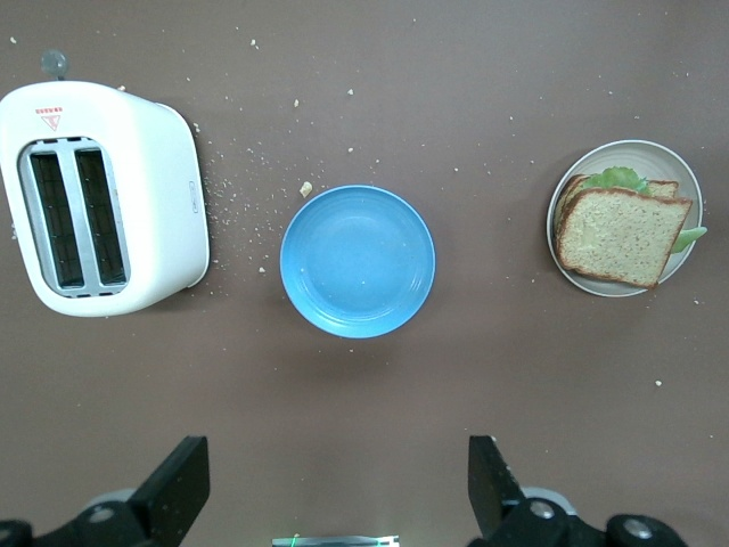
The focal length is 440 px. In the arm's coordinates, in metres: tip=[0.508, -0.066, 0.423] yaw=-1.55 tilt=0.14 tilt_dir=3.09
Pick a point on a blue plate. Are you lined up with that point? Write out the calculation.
Blue plate: at (358, 253)
Spot straight below the gripper: (363, 251)
Offset right in the image ≈ -0.007 m
Offset up in the image ≈ -0.003 m
Image right, in the arm's axes = (cos(yaw), sin(yaw)) = (cos(-1.55), sin(-1.55)) = (0.021, -1.000)
Image up, in the arm's axes = (-sin(yaw), cos(yaw)) = (1.000, 0.021)
Move = offset right × image right + offset up × image up = -0.007 × (0.021, -1.000) + (-0.003) × (1.000, 0.021) = (-0.003, 0.007) m
Goal = tip + move = (0.508, -0.066) + (-0.003, 0.007) = (0.505, -0.059) m
Length of the move = √((-0.003)² + 0.007²) = 0.008 m
Lined up (within 0.02 m)? 0.008 < 0.02, so yes
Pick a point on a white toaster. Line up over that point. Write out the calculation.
White toaster: at (99, 160)
Spot straight below the gripper: (363, 251)
Offset right in the image ≈ -0.256 m
Offset up in the image ≈ 0.118 m
Image right, in the arm's axes = (cos(yaw), sin(yaw)) = (cos(-1.55), sin(-1.55)) = (0.021, -1.000)
Image up, in the arm's axes = (-sin(yaw), cos(yaw)) = (1.000, 0.021)
Move = offset right × image right + offset up × image up = -0.256 × (0.021, -1.000) + 0.118 × (1.000, 0.021) = (0.113, 0.258) m
Goal = tip + move = (0.508, -0.066) + (0.113, 0.258) = (0.621, 0.192) m
Length of the move = √(0.113² + 0.258²) = 0.282 m
Lined up to begin with (within 0.02 m)? 0.282 ≥ 0.02, so no
